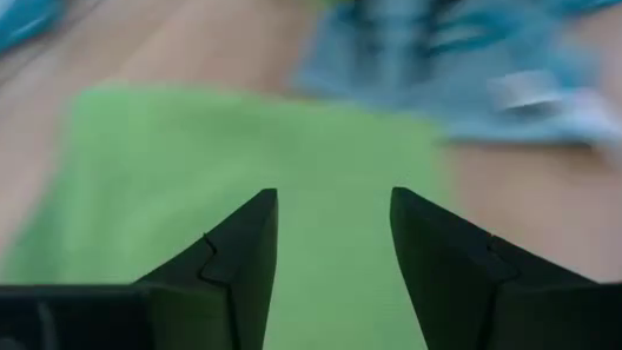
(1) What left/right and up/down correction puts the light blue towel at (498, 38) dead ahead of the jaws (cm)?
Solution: 12.7cm to the right / 3.3cm up
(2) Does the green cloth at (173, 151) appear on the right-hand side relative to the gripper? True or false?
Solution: false
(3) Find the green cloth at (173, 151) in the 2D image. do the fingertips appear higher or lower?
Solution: lower
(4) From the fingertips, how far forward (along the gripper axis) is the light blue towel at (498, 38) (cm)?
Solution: 17.7cm
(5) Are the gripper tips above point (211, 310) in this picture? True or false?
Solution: true
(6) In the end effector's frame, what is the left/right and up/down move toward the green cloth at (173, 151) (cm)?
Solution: 8.7cm to the left / 2.8cm down
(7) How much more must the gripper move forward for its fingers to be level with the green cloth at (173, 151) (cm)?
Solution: 11.5cm
